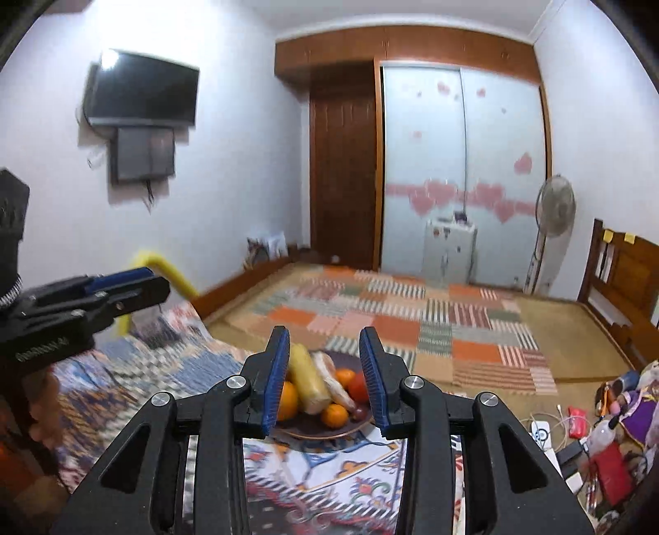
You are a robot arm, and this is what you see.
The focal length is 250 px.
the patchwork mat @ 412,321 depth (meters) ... 0.92
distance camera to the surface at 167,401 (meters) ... 0.06
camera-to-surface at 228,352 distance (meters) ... 0.47
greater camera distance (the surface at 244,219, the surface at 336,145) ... surface at 336,145
